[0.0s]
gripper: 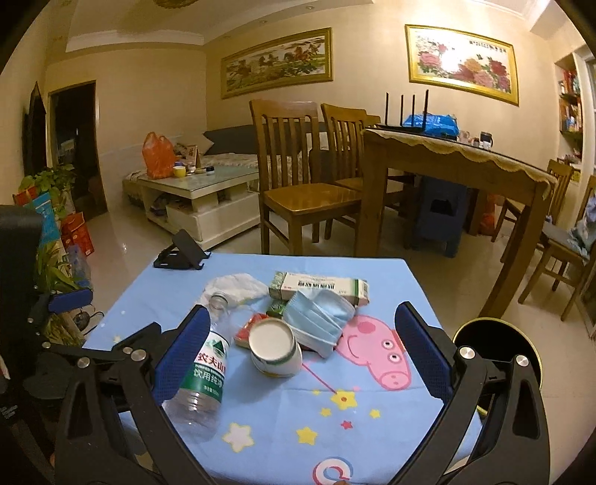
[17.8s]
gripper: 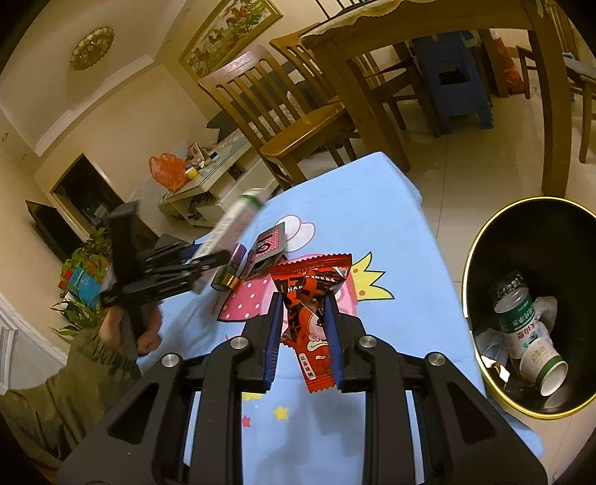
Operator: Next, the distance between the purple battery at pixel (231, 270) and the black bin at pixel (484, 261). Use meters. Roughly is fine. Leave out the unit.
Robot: 0.3
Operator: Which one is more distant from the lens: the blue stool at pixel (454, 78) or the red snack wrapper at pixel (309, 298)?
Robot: blue stool
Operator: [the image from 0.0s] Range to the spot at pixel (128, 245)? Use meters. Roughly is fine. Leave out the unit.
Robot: 1.6
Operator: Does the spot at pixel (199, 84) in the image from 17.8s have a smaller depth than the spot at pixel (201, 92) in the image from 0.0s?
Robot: Yes.
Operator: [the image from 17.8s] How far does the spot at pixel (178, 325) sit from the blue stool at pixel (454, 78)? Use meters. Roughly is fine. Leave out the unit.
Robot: 1.6
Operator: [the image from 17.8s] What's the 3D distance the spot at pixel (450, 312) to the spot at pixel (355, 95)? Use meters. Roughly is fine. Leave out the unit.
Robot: 0.8
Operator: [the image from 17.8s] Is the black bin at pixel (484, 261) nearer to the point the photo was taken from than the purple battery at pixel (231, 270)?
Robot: Yes.
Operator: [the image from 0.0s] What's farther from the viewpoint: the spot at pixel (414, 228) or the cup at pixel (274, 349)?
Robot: spot at pixel (414, 228)
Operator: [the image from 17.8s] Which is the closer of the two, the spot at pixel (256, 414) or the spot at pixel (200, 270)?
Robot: spot at pixel (256, 414)
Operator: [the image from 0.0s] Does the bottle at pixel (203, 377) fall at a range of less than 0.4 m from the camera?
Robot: Yes.
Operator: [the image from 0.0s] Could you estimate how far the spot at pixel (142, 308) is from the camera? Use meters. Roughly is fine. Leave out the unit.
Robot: 0.4
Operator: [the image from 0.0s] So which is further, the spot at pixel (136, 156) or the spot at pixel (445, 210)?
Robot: spot at pixel (136, 156)
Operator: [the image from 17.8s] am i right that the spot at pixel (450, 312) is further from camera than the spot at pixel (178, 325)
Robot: No.
